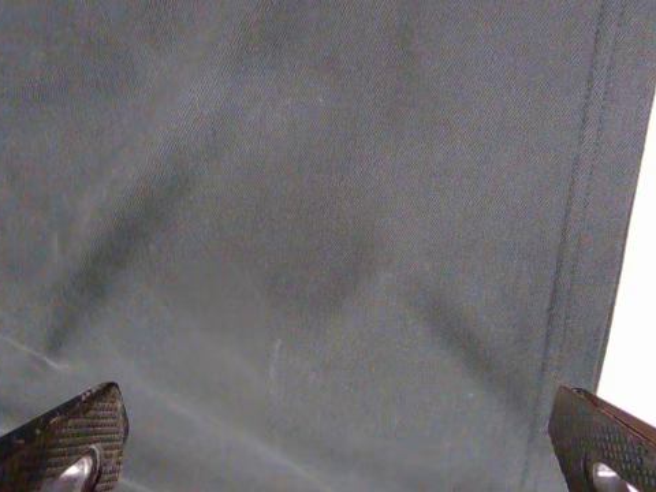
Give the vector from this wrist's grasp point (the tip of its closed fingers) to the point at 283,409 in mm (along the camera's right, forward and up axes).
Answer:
(-25, 111, -41)

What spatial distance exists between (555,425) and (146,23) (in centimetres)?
18.3

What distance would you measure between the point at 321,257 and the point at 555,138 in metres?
0.10

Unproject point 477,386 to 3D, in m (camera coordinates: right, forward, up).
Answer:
(0.062, 0.180, -0.058)

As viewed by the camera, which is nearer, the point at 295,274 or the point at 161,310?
the point at 295,274

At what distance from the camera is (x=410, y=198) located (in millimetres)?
163

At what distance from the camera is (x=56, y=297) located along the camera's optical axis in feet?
0.70

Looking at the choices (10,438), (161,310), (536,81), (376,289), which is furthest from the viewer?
(161,310)

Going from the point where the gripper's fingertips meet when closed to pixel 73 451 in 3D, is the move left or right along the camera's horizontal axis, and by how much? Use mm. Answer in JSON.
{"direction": "left", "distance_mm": 48}

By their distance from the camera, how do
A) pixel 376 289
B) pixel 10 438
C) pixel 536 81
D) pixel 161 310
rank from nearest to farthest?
1. pixel 10 438
2. pixel 536 81
3. pixel 376 289
4. pixel 161 310

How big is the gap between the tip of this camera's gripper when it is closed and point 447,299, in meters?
0.09

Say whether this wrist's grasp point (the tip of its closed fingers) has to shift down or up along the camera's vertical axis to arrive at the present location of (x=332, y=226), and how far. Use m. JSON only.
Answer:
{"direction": "up", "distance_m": 0.042}

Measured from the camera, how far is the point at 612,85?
5.42 inches

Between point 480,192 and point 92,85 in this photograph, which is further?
point 92,85

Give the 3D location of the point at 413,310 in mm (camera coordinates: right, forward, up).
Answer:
(34, 176, -26)

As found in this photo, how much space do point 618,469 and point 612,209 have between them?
105mm

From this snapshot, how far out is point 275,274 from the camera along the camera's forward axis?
0.606 feet

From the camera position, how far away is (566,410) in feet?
0.29

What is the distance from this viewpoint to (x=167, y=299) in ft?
0.66

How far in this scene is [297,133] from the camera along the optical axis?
0.17 m

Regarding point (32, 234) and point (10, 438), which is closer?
point (10, 438)

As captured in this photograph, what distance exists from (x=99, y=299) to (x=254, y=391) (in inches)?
3.30

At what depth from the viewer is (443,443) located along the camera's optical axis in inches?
7.58

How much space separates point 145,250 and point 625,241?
7.45 inches

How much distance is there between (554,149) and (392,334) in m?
0.09

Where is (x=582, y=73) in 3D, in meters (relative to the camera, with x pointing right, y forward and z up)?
(0.083, 0.139, 0.056)

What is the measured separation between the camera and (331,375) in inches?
7.63
